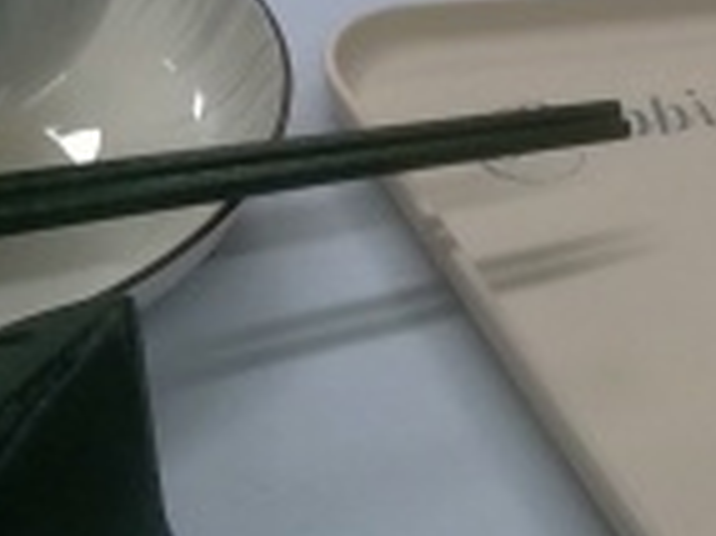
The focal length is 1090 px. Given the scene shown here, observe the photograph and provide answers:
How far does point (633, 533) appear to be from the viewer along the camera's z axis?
178 millimetres

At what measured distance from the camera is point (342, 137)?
0.200 meters

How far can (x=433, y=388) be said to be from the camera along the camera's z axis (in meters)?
0.209

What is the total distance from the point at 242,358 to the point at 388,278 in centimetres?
3.8

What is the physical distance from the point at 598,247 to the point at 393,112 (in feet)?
0.213

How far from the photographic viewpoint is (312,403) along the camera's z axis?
20.4 centimetres

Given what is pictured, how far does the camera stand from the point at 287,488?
0.189 m

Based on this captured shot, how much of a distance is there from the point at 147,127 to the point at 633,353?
116mm

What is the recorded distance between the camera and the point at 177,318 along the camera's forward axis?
0.709ft

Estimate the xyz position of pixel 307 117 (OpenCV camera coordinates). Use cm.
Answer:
(-1.1, -3.6, 27.0)

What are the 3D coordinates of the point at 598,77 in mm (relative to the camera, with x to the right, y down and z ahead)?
(67, -53, 297)

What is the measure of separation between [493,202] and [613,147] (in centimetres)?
4.4

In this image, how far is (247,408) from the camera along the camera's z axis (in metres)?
0.201

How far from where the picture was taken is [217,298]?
221 millimetres

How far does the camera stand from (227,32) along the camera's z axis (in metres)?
0.250

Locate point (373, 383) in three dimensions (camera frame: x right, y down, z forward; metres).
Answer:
(0.004, 0.022, 0.208)

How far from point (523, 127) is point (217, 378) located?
0.248 ft
